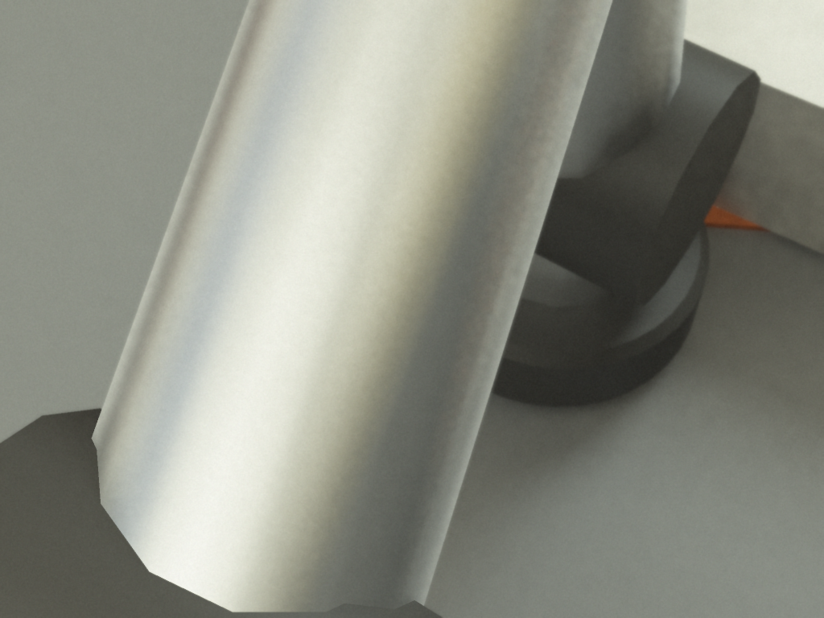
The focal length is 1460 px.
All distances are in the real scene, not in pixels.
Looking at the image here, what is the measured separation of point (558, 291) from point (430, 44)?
27.2 centimetres

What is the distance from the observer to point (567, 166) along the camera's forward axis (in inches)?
17.27

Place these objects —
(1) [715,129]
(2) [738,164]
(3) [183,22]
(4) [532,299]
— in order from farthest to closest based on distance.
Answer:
(3) [183,22]
(2) [738,164]
(4) [532,299]
(1) [715,129]

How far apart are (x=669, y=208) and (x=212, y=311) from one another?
0.763 ft

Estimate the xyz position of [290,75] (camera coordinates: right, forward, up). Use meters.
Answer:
(-0.020, 0.245, 0.039)

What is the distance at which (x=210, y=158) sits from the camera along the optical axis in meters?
0.252

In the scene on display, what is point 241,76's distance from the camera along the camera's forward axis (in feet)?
0.834

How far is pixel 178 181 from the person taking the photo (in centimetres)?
59.2

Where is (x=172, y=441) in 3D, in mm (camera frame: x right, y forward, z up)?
(-38, 233, -21)

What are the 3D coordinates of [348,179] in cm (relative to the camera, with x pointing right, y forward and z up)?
(-1.0, 23.8, 2.1)

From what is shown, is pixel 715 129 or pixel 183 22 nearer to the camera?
pixel 715 129

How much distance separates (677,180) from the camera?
43.2 cm

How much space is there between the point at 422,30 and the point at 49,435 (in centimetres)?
9.2

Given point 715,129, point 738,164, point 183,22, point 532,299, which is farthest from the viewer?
point 183,22

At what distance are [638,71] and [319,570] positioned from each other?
212 millimetres

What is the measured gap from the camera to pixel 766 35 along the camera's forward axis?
631 millimetres

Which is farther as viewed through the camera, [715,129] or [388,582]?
[715,129]

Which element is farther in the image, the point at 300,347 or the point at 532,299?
the point at 532,299

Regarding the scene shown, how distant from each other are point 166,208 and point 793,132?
243mm

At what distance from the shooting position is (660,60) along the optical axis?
15.83 inches

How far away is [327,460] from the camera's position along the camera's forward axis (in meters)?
0.231

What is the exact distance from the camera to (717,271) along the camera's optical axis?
0.570m

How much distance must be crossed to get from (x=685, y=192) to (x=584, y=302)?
75 mm
